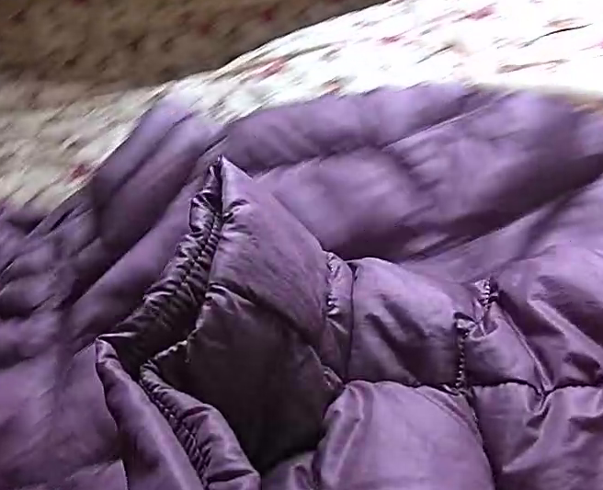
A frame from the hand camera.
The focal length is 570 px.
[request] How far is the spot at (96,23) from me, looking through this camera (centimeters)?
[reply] 72.2cm
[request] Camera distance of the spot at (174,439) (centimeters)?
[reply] 9.0cm
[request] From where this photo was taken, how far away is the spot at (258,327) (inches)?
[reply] 4.8in
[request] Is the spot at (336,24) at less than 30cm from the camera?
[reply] no
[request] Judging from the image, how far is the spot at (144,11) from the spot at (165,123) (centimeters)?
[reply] 53.0cm
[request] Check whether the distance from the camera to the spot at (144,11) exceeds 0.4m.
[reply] yes
